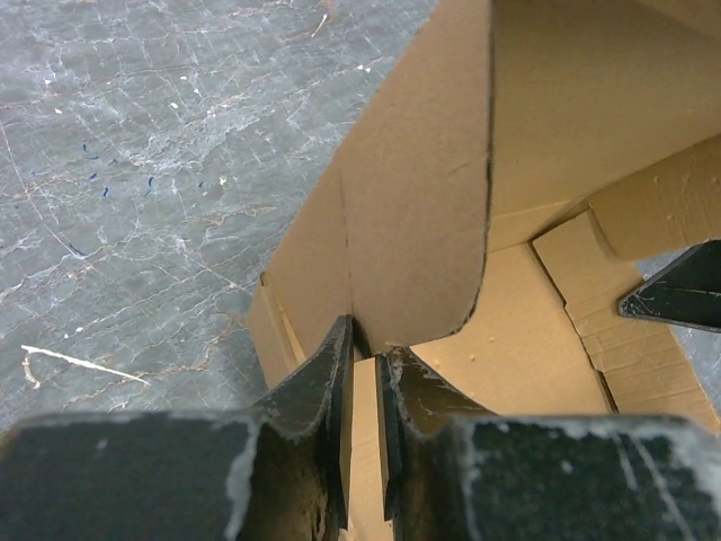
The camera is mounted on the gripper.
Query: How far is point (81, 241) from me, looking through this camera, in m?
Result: Roughly 0.267 m.
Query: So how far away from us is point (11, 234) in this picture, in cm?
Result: Roughly 25.6 cm.
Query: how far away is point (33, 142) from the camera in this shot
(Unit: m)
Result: Roughly 0.278 m.
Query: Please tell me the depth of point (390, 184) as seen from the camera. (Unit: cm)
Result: Roughly 11.5 cm.
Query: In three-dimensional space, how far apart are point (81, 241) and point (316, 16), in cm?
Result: Roughly 27.6 cm.
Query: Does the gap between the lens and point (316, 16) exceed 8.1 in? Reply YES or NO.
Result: YES.
